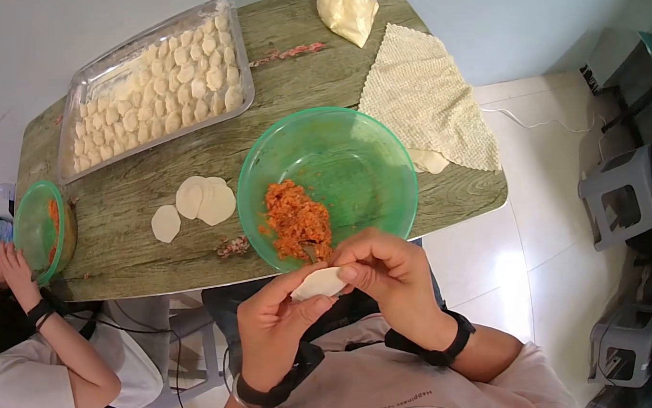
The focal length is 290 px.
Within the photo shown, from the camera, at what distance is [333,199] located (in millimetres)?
445

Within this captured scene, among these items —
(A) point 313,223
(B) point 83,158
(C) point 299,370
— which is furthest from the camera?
(B) point 83,158

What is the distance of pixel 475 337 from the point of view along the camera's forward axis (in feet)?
0.862

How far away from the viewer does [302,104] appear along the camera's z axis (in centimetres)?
48.7

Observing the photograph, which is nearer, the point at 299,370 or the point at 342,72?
the point at 299,370

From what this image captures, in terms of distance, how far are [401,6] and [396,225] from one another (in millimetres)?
483

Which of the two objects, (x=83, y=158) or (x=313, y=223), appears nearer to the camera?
(x=313, y=223)

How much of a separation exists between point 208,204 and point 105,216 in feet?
0.811

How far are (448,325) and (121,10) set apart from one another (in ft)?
2.963

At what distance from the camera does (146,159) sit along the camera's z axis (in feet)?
1.570

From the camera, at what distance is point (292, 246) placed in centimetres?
39.5

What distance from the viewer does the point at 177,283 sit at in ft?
1.410

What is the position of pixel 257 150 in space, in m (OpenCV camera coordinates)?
(-0.093, -0.074, 0.393)

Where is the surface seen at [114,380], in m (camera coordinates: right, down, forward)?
(-0.363, 0.340, 0.359)

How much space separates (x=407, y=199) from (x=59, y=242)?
2.013ft

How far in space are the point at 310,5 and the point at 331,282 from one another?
58.0cm

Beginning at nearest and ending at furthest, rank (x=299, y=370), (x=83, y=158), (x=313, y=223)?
(x=299, y=370), (x=313, y=223), (x=83, y=158)

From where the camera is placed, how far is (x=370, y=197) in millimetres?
444

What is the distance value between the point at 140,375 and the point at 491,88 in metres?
1.761

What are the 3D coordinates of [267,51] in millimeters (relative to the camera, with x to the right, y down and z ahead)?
(-106, -302, 518)

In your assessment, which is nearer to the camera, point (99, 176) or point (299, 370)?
point (299, 370)

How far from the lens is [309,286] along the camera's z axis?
0.836 ft

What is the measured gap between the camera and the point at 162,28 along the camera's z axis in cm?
52.9
